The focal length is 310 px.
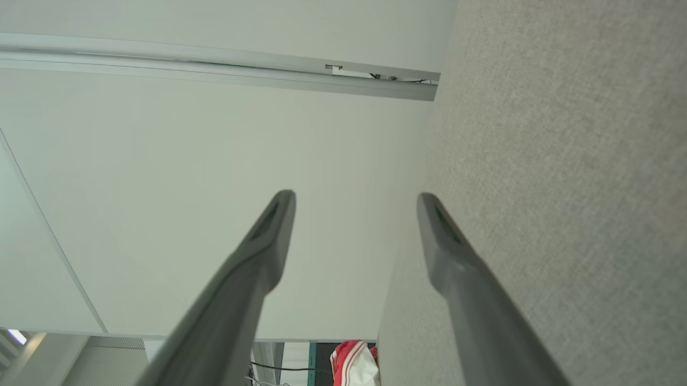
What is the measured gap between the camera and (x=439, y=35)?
589mm

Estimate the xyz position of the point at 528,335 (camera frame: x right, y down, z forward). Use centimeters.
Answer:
(3.7, 2.9, 5.9)

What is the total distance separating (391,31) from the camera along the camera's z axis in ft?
1.92

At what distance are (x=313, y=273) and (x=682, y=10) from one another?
984 millimetres

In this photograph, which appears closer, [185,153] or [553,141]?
[553,141]

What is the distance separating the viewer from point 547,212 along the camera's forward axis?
156 millimetres

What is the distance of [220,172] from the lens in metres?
0.78

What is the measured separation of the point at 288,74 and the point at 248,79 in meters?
0.08

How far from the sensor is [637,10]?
0.360 feet

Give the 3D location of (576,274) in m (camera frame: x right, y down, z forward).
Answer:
(0.109, 0.039, 0.137)

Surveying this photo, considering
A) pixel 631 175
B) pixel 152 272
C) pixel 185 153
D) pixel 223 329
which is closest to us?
pixel 223 329

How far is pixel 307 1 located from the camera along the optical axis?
22.03 inches

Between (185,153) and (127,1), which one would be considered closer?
(127,1)

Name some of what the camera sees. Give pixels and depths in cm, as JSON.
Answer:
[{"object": "garment", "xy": [356, 376], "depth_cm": 60.2}]

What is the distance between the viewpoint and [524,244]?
173 mm

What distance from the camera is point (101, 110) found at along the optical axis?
0.69m

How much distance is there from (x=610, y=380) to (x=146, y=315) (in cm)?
136.0

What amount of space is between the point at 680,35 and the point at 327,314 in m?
1.16
